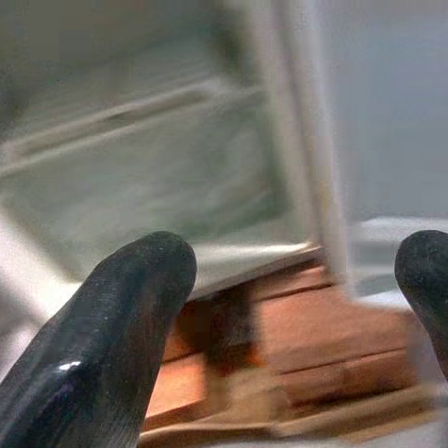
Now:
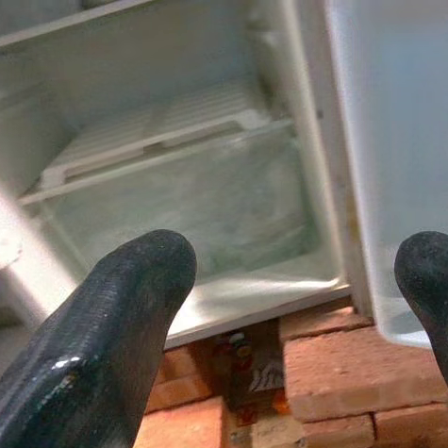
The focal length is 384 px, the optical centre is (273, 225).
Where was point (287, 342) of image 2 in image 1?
[262, 303]
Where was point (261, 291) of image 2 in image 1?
[233, 257]
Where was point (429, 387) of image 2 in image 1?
[388, 338]
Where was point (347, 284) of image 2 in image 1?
[316, 247]
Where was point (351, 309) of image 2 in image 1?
[319, 270]
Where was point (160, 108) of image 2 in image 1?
[117, 71]
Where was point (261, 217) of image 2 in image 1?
[230, 184]
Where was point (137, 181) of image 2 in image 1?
[100, 154]
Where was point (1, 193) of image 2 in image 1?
out of view
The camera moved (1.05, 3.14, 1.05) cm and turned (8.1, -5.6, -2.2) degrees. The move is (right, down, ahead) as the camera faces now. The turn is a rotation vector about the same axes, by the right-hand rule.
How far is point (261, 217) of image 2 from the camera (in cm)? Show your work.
In image 1: (230, 184)
Lens distortion: small
Without the rotation = (230, 184) rotated by (-8.1, 5.6, 2.2) degrees = (268, 238)
Shift in y = 238 − 217 = 21 px
Pixels from centre = 238 − 225 = 13 px
Depth = (focal length × move down − pixels from centre × move ahead) / shift = (384 × 3.14 − 13 × 1.05) / 21 = (1205.76 − 13.65) / 21 = 1192.11 / 21 = 56.8 cm
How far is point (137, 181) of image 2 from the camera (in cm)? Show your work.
In image 1: (100, 154)
Lens distortion: small
Without the rotation = (100, 154) rotated by (-8.1, 5.6, 2.2) degrees = (147, 205)
Shift in y = 205 − 181 = 24 px
Pixels from centre = 205 − 225 = -20 px
Depth = (focal length × move down − pixels from centre × move ahead) / shift = (384 × 3.14 − (-20) × 1.05) / 24 = (1205.76 − (-21)) / 24 = 1226.76 / 24 = 51.1 cm
